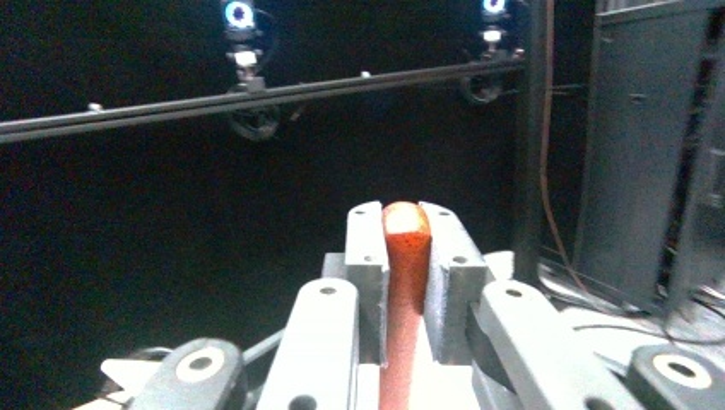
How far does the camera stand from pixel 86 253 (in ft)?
3.10

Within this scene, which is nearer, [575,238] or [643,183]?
[643,183]

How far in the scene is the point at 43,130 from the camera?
2.610ft

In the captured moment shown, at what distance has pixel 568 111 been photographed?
135.5 centimetres

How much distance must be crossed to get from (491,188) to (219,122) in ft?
3.48

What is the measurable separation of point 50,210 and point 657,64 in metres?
1.76

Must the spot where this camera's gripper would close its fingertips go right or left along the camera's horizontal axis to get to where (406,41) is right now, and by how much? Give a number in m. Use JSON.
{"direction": "right", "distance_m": 0.131}

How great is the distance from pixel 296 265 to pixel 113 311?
51.8 centimetres

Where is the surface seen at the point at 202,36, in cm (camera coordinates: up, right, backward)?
(42.6, -40.3, -93.6)

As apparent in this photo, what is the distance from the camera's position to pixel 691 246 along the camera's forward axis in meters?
1.28

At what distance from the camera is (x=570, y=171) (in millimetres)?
1412

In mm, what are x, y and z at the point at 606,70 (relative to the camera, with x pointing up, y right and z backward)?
(457, 833, -1257)

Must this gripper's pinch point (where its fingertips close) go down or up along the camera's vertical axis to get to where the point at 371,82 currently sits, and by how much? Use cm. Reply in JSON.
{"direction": "up", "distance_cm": 34.3}

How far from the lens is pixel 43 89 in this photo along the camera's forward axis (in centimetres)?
82.5

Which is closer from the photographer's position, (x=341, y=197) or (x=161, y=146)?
(x=161, y=146)

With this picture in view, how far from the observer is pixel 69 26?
2.698ft

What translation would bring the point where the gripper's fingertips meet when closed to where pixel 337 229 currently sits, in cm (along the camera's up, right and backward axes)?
(-7.8, -9.0, -113.6)

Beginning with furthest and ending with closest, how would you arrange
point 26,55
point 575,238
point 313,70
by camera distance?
point 575,238
point 313,70
point 26,55

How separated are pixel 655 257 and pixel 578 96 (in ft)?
2.07

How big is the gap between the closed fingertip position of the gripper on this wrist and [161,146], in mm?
1001

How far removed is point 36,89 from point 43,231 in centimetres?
33.2

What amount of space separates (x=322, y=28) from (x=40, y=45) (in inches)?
25.81

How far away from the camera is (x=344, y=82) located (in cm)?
100.5

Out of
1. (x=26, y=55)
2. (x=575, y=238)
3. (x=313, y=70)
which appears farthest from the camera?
(x=575, y=238)

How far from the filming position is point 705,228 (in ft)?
4.21

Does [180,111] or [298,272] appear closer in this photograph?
[180,111]

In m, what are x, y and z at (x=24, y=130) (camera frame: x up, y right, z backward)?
(0.157, -0.717, -0.785)
